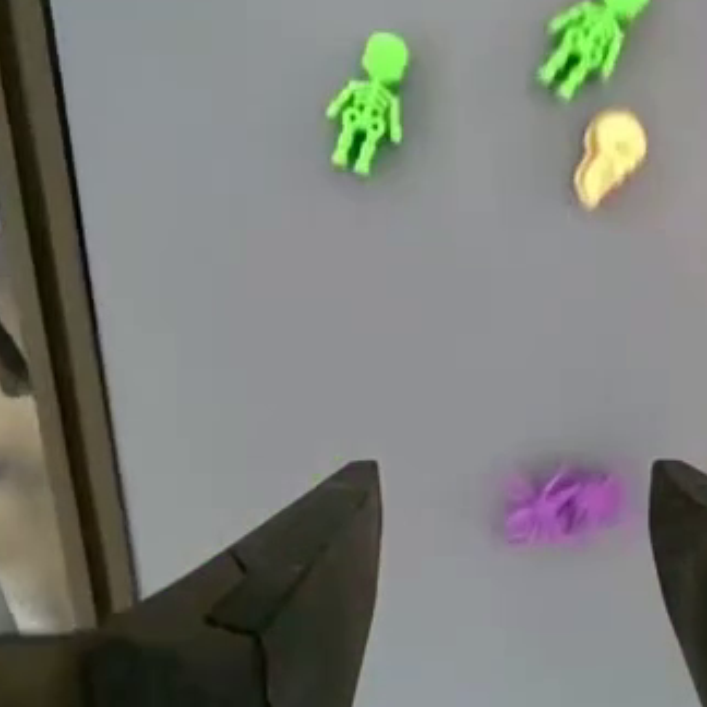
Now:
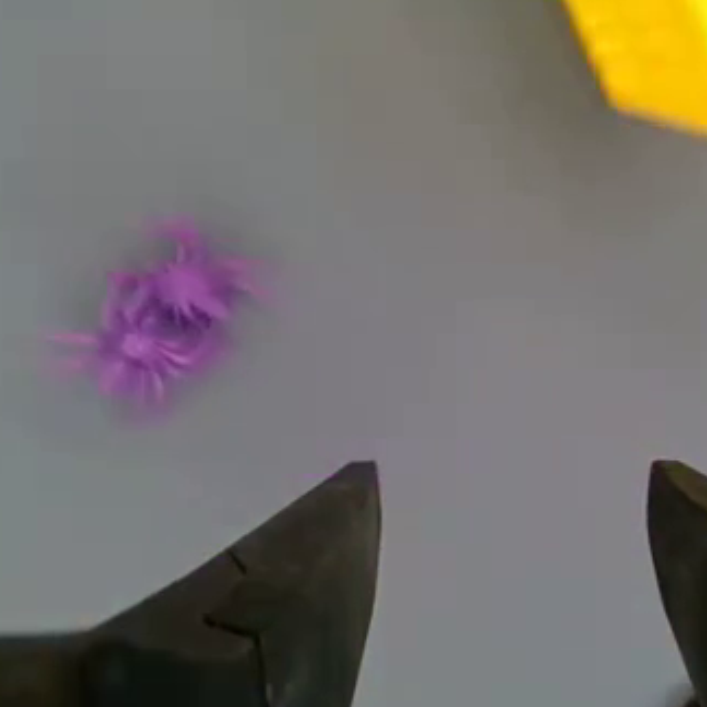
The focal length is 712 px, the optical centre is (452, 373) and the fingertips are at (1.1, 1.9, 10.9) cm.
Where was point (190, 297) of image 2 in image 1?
[588, 506]
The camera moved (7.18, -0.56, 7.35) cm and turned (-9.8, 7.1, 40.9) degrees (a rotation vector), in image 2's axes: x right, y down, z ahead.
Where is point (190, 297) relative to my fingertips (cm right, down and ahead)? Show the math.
Same point in image 1: (588, 506)
Lens distortion: small
With the camera's turn undone = (588, 506) rotated by (9.8, -7.1, -40.9) degrees = (516, 303)
Shift in x = 516 - 190 = 326 px
Pixels from centre = 516 - 452 = 64 px
Depth = (focal length · move right - pixels from centre · move ahead) / shift = (712 · 7.18 - 64 · 7.35) / 326 = (5112.16 - 470.4) / 326 = 4641.76 / 326 = 14.2 cm
Right of the camera = (x - centre x) · depth / focal length = (190 - 452) · 14.2 / 712 = -5.2 cm
Down from the camera = (y - centre y) · depth / focal length = (297 - 373) · 14.2 / 712 = -1.5 cm
From the fingertips = (right, down, depth) - fingertips = (-5.2, -1.5, 14.2) - (1.1, 1.9, 10.9) = (-6.3, -3.4, 3.3) cm
If I closed now, would that point be between the fingertips? no
